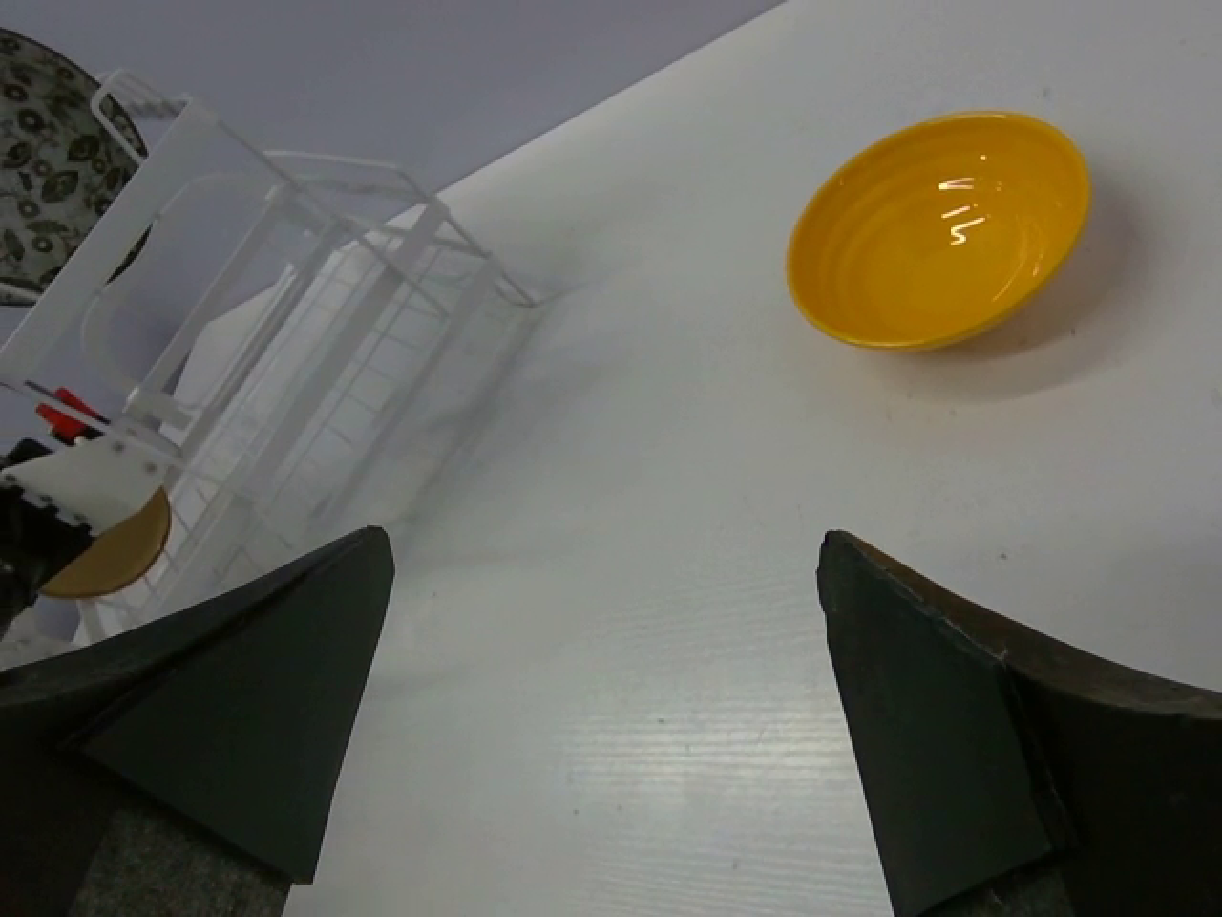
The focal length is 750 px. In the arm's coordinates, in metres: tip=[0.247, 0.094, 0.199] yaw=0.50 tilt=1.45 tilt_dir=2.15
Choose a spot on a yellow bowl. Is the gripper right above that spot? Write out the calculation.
Yellow bowl: at (944, 224)
Where the gripper would land: (900, 727)
Error right in the image ≈ 0.067 m
Error up in the image ≈ 0.223 m
Image right, in the arm's axes = (cos(yaw), sin(yaw)) = (cos(0.50), sin(0.50)) = (0.878, 0.479)
Image up, in the arm's axes = (-sin(yaw), cos(yaw)) = (-0.479, 0.878)
Move = error right * image right + error up * image up = 0.067 * (0.878, 0.479) + 0.223 * (-0.479, 0.878) = (-0.048, 0.228) m
Goal = tip + move = (0.247, 0.094) + (-0.048, 0.228) = (0.199, 0.322) m
Length of the move = sqrt((-0.048)^2 + 0.228^2) = 0.233 m
Lined up (within 0.02 m)? 0.233 >= 0.02, so no
